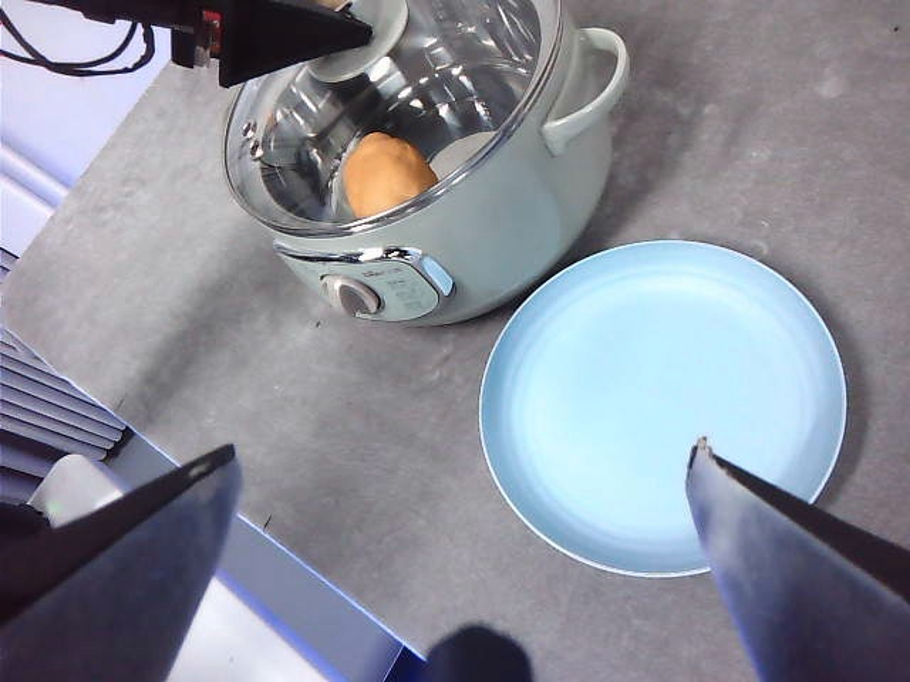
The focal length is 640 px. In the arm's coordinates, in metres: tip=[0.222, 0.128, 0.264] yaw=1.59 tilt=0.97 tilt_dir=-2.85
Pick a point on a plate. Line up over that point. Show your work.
Plate: at (663, 404)
Going straight down, the gripper lands at: (638, 627)
Error right in the picture ≈ 0.032 m
Error up in the picture ≈ 0.119 m
Picture right, in the arm's axes = (cos(yaw), sin(yaw)) = (cos(1.59), sin(1.59)) = (-0.019, 1.000)
Picture up, in the arm's axes = (-sin(yaw), cos(yaw)) = (-1.000, -0.019)
Move = error right × picture right + error up × picture up = 0.032 × (-0.019, 1.000) + 0.119 × (-1.000, -0.019) = (-0.120, 0.030) m
Goal = tip + move = (0.222, 0.128) + (-0.120, 0.030) = (0.102, 0.158) m
Distance to move = √((-0.120)² + 0.030²) = 0.124 m
Lined up already (within 0.02 m)? 0.124 ≥ 0.02, so no
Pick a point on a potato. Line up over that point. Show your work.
Potato: at (387, 171)
Going straight down, the gripper lands at: (638, 627)
Error right in the picture ≈ -0.108 m
Error up in the picture ≈ 0.260 m
Picture right, in the arm's axes = (cos(yaw), sin(yaw)) = (cos(1.59), sin(1.59)) = (-0.019, 1.000)
Picture up, in the arm's axes = (-sin(yaw), cos(yaw)) = (-1.000, -0.019)
Move = error right × picture right + error up × picture up = -0.108 × (-0.019, 1.000) + 0.260 × (-1.000, -0.019) = (-0.258, -0.113) m
Goal = tip + move = (0.222, 0.128) + (-0.258, -0.113) = (-0.036, 0.015) m
Distance to move = √((-0.258)² + (-0.113)²) = 0.282 m
Lined up already (within 0.02 m)? 0.282 ≥ 0.02, so no
